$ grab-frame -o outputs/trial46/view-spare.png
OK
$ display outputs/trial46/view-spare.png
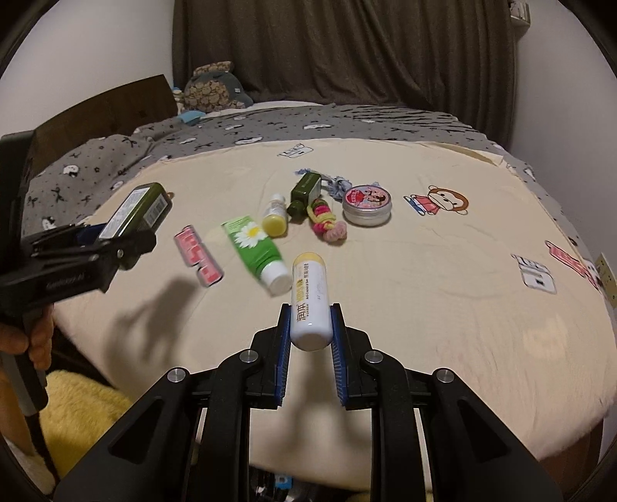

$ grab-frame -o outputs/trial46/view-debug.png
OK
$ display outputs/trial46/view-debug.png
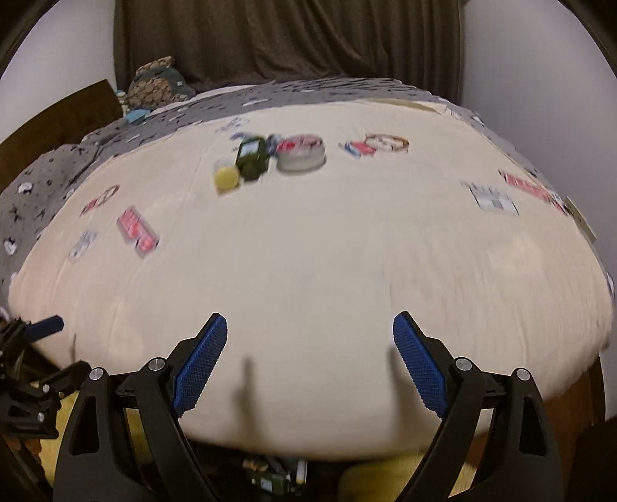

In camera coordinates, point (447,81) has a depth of one thousand one hundred twenty-five millimetres.
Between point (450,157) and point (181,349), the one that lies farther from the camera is point (450,157).
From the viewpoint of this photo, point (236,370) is one hundred thirty-eight millimetres away.
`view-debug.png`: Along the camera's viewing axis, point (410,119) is four hundred nineteen millimetres out.
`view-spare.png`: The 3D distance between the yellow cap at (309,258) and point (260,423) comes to one hundred thirty-seven millimetres.
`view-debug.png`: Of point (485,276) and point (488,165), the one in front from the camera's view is point (485,276).
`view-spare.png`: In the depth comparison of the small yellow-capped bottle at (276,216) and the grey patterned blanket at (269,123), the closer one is the small yellow-capped bottle.
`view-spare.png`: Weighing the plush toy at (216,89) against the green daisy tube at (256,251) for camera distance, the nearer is the green daisy tube.
